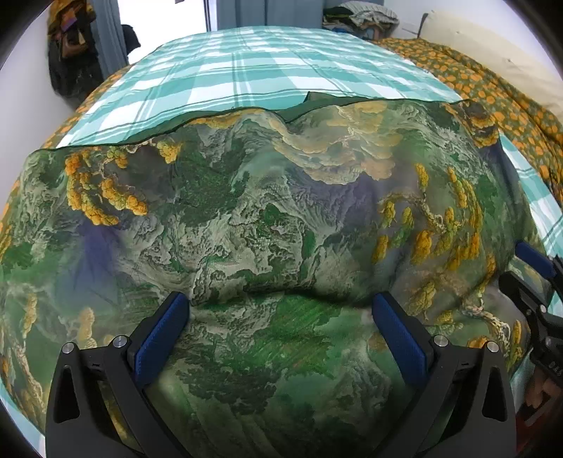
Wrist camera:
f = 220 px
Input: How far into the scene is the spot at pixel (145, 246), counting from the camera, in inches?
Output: 4.7 in
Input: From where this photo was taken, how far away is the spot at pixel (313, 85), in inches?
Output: 11.5 in
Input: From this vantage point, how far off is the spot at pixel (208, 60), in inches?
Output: 15.7 in
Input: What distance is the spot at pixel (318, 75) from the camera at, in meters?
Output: 0.326 m
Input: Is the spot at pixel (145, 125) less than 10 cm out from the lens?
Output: no
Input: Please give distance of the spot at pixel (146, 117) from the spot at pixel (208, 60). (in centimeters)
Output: 31.1 cm
